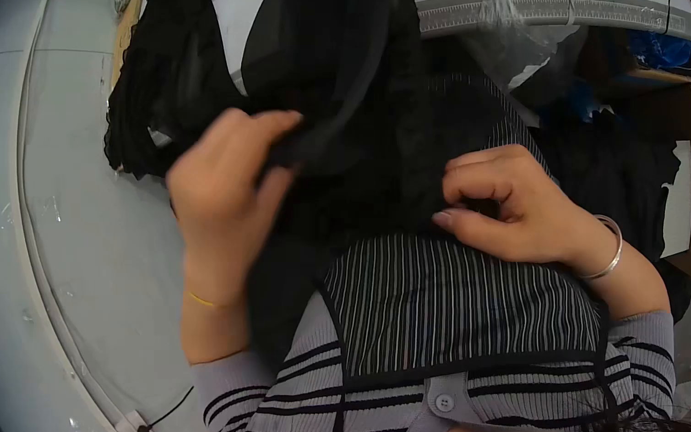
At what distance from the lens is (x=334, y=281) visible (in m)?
0.250

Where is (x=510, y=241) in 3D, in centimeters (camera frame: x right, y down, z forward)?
(10.9, 1.7, 16.5)

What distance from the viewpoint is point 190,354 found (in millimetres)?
278

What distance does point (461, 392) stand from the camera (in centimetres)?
14.4

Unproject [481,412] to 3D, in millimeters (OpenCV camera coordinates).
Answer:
(80, 123, 128)

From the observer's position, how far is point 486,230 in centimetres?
17.1

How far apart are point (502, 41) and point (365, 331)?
36.3 centimetres

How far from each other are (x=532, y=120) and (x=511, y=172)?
0.701m

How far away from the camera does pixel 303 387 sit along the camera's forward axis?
203 millimetres

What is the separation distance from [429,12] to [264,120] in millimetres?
243

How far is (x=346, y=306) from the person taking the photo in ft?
0.730

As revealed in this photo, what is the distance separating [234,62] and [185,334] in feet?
1.196

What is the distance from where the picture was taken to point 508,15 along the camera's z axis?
0.722 feet

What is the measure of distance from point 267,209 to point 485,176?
14.7cm

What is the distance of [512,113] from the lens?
0.380 m

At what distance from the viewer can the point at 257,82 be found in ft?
1.154

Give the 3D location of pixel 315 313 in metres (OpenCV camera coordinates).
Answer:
(-0.029, 0.090, 0.251)
